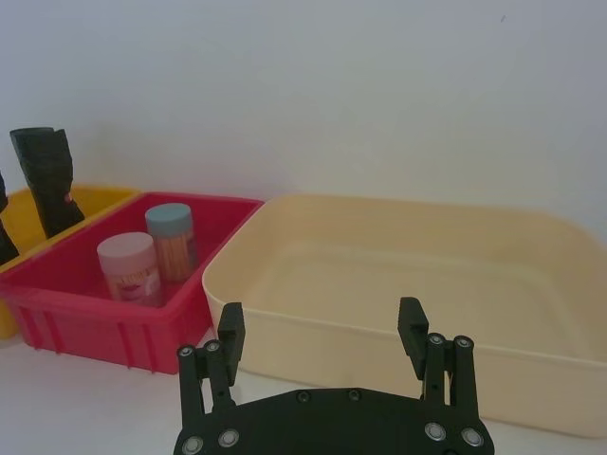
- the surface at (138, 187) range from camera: 547 millimetres.
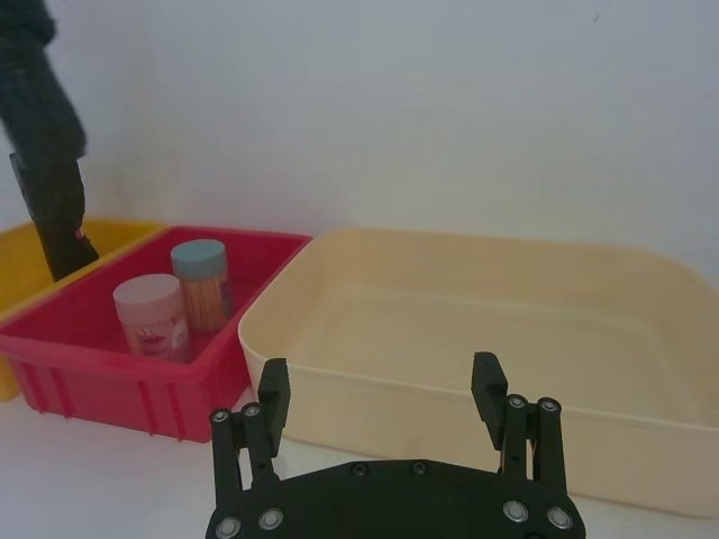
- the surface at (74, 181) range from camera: 445 millimetres.
